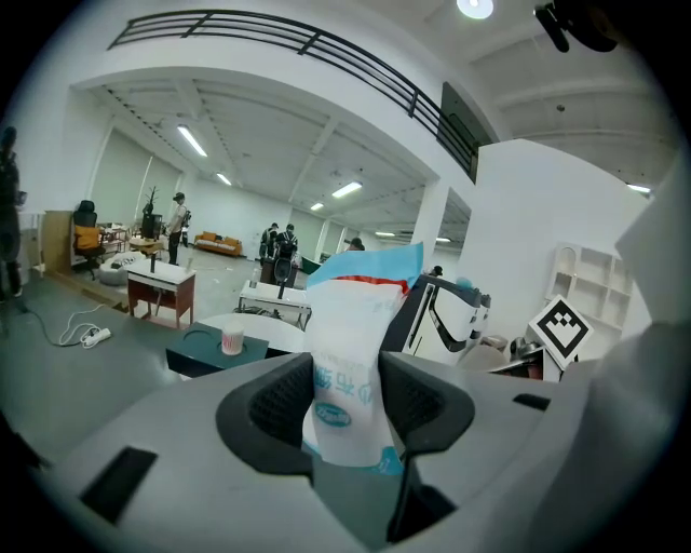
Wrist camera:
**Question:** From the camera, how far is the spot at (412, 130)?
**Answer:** 155 centimeters

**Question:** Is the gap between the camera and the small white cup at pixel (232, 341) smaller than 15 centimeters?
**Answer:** No

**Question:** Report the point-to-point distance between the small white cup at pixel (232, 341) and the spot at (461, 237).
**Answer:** 584 centimeters

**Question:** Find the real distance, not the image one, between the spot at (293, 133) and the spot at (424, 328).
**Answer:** 332 centimeters

